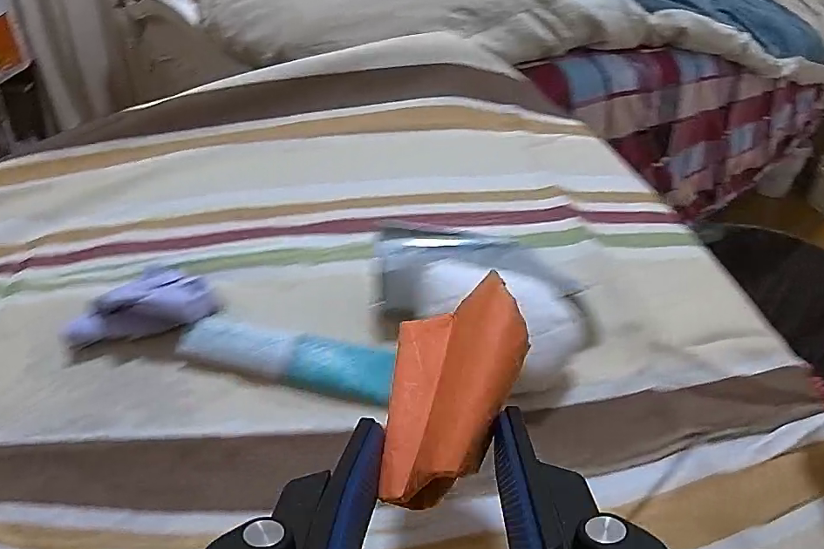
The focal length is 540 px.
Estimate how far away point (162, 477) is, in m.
0.16
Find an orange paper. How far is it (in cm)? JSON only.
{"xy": [456, 364], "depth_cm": 11.8}
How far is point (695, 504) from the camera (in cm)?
15.3
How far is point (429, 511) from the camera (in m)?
0.15
